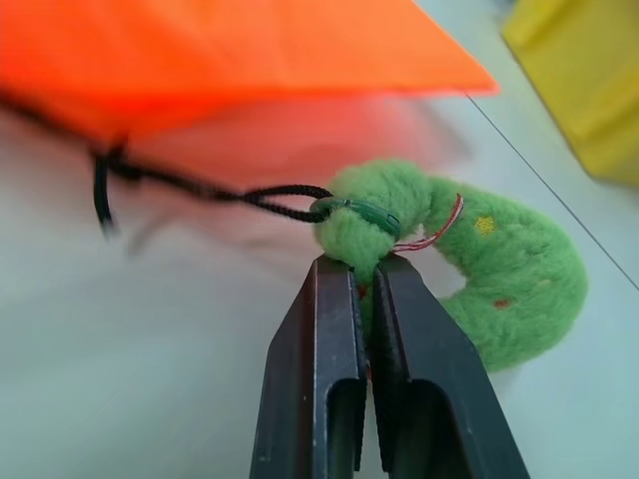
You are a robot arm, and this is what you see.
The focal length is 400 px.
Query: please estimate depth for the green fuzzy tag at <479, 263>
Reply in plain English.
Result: Depth: 0.105 m.
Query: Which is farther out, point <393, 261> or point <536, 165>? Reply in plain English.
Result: Point <536, 165> is deeper.
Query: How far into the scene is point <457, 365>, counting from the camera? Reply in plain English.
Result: Approximately 0.061 m.
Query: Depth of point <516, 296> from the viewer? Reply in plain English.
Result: Looks like 0.099 m.
